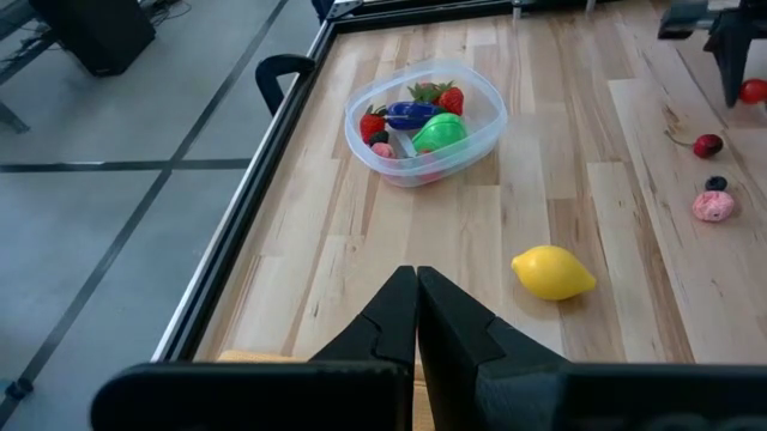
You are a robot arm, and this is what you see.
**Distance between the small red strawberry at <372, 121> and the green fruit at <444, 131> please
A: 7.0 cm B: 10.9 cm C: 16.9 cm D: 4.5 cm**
B: 10.9 cm

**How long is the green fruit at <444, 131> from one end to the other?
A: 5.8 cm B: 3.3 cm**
A: 5.8 cm

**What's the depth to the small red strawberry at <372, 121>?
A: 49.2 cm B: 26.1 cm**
A: 49.2 cm

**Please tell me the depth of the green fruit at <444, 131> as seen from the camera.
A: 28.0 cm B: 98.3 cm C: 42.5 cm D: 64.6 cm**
C: 42.5 cm

